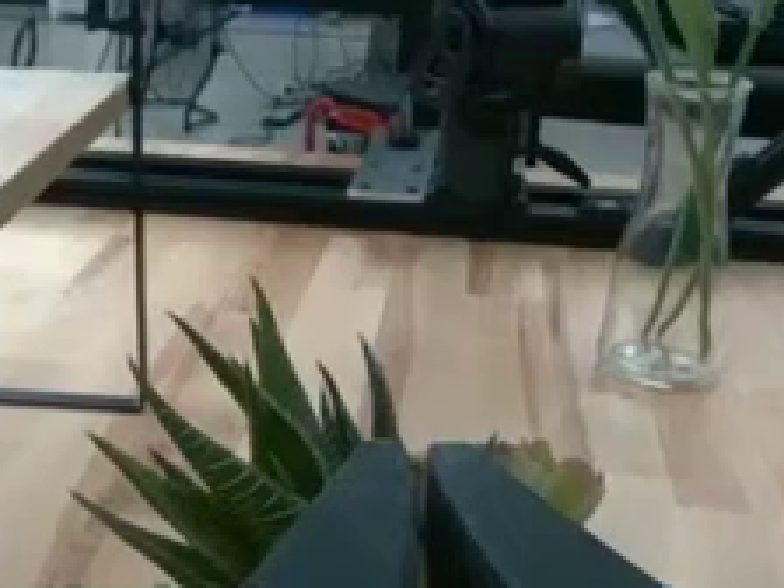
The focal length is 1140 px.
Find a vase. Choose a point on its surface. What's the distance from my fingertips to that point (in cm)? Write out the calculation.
Where the fingertips would meet: pixel (422, 492), depth ≈ 11.0 cm
Vase: pixel (652, 348), depth ≈ 58.2 cm
Forward = object depth − fingertip depth = 58.2 − 11.0 = 47.2 cm
Right of the fingertips ≈ 16.2 cm
Down from the fingertips ≈ 0.9 cm
Total distance = √(forward² + right² + down²) = √(47.2² + 16.2² + 0.9²) = 49.9 cm
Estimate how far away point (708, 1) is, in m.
0.493
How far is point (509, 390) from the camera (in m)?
0.564
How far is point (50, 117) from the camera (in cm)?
36.3
